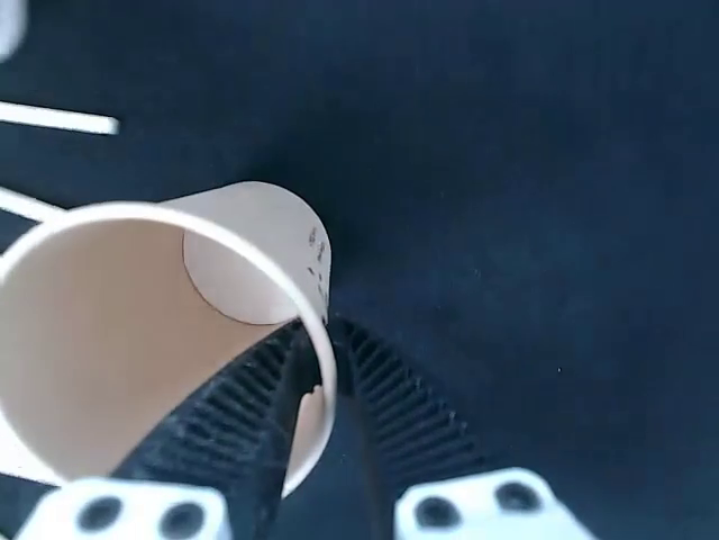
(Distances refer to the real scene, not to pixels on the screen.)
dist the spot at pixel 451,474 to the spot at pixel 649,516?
approximately 207 millimeters

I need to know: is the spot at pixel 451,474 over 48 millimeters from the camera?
yep

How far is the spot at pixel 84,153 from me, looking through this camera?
approximately 193 millimeters

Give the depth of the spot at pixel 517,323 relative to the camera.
approximately 212 millimeters

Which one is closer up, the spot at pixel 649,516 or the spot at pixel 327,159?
the spot at pixel 327,159

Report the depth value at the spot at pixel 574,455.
approximately 227 millimeters

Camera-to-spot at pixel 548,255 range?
approximately 205 millimeters

